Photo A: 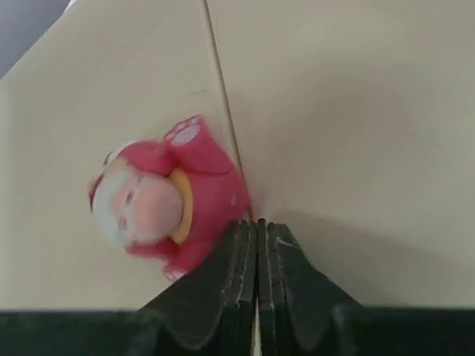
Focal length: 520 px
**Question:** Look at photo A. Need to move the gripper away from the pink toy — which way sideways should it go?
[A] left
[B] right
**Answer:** [B] right

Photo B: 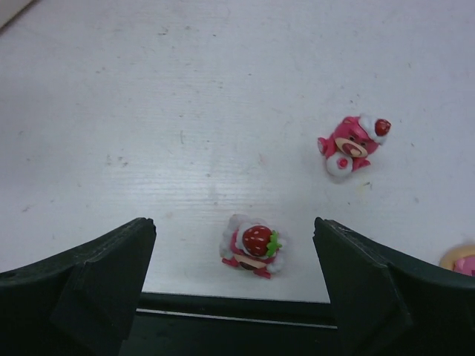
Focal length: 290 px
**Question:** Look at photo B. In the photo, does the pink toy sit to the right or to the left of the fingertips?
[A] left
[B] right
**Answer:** [B] right

